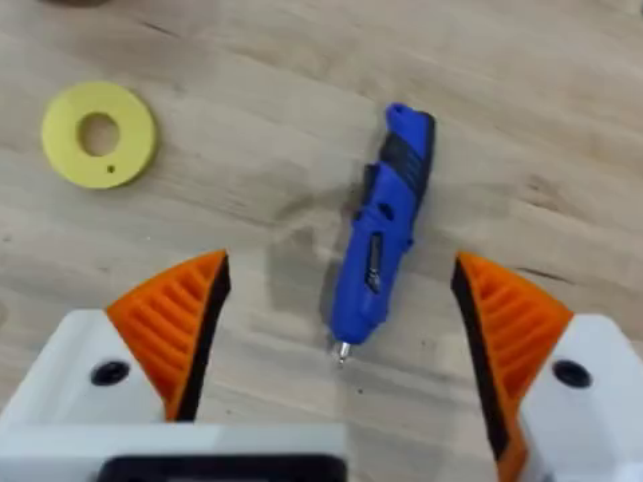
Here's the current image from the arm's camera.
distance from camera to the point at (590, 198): 17.7 in
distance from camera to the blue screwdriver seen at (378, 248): 15.7 in
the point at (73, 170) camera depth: 16.1 in
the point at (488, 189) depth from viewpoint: 17.5 in
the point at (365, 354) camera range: 17.7 in
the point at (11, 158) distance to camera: 16.5 in
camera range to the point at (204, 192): 16.9 in
